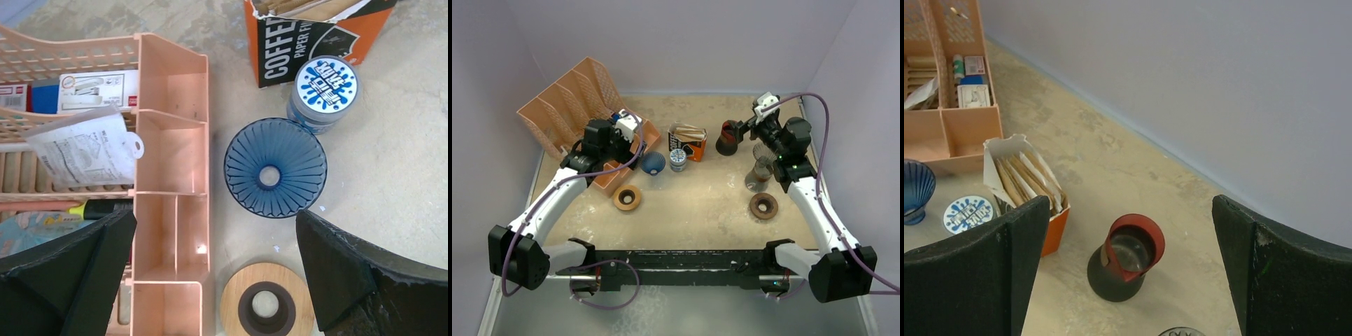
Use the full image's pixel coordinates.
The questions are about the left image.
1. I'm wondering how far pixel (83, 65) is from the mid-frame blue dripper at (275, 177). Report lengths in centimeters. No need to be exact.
Just about 27 centimeters.
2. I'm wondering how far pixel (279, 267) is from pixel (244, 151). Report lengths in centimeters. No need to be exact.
Just about 13 centimeters.
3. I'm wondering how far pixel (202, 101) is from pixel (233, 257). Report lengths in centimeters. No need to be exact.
Just about 20 centimeters.
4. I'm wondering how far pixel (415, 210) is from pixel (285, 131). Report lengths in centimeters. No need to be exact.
Just about 19 centimeters.
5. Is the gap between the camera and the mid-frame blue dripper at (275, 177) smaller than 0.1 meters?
No.
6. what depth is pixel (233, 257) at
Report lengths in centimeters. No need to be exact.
Close to 32 centimeters.
